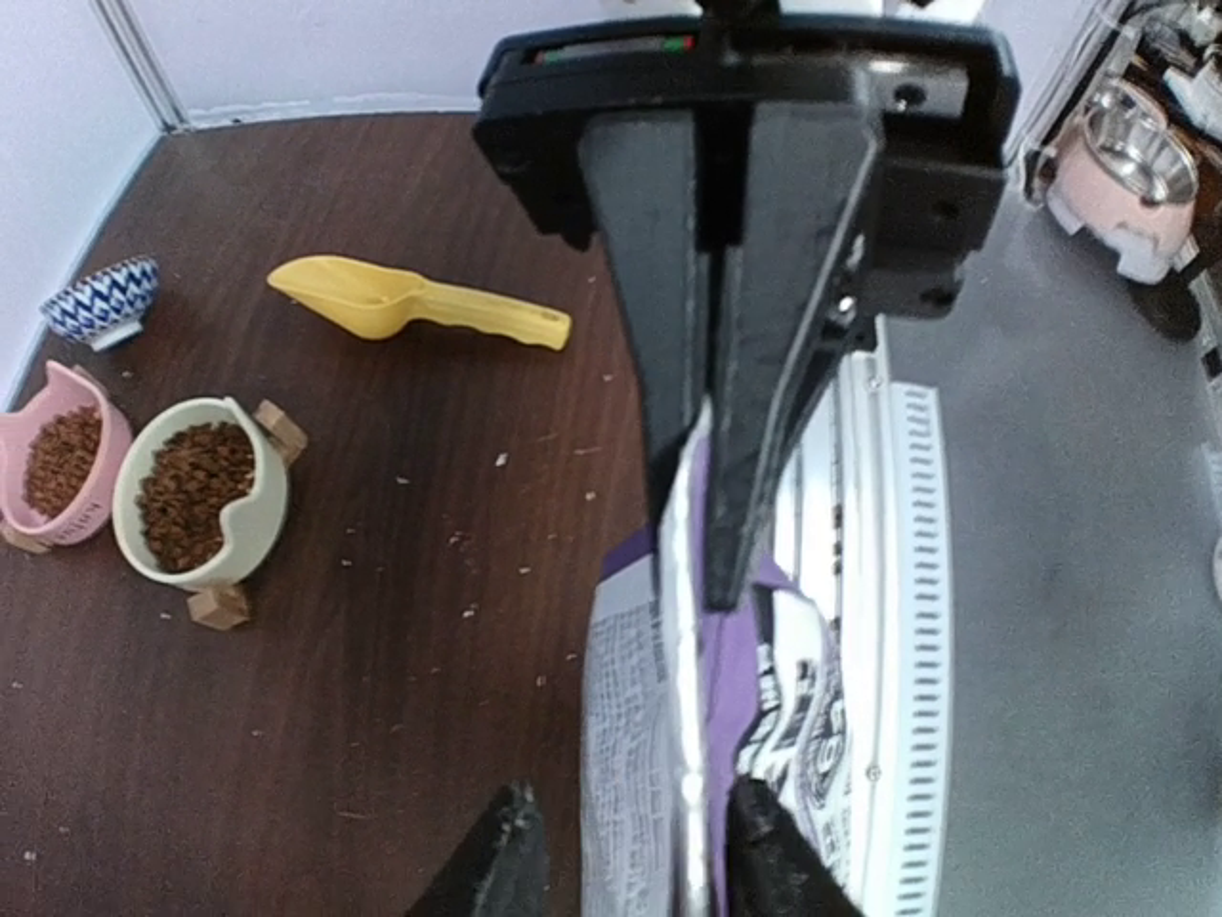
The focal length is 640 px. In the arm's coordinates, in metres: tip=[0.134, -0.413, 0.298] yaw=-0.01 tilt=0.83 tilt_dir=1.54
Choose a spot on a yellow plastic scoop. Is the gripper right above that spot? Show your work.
Yellow plastic scoop: at (371, 300)
Spot straight below the gripper: (634, 810)
Error right in the image ≈ -0.185 m
Error up in the image ≈ 0.295 m
Image right, in the arm's axes = (cos(yaw), sin(yaw)) = (cos(-0.01), sin(-0.01)) = (1.000, -0.010)
Image up, in the arm's axes = (-sin(yaw), cos(yaw)) = (0.010, 1.000)
Move = error right · image right + error up · image up = -0.185 · (1.000, -0.010) + 0.295 · (0.010, 1.000) = (-0.182, 0.297) m
Target = tip + move = (0.134, -0.413) + (-0.182, 0.297) = (-0.048, -0.116) m
Distance to move = √((-0.182)² + 0.297²) = 0.348 m
Lined up (within 0.02 m)? 0.348 ≥ 0.02, so no
